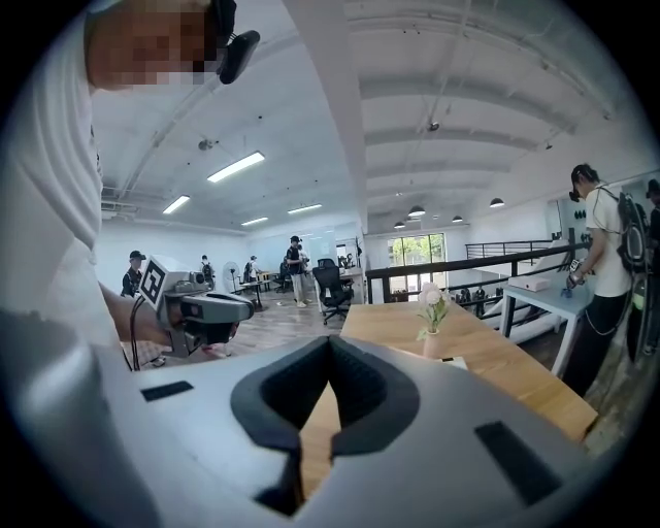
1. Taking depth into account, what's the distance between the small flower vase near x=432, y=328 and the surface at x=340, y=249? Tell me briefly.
Between the small flower vase near x=432, y=328 and the surface at x=340, y=249, the distance is 5.50 meters.
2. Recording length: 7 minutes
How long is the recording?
The recording is 7 minutes long.
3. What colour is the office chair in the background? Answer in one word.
Black
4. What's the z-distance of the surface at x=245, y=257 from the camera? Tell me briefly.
Along the camera's viewing axis, the surface at x=245, y=257 is 6.16 meters out.
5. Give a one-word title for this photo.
Workspace
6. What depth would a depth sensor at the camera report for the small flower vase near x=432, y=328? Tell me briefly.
The small flower vase near x=432, y=328 is at a depth of 0.48 meters.
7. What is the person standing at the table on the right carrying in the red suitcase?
No red suitcase; they're wearing a backpack.
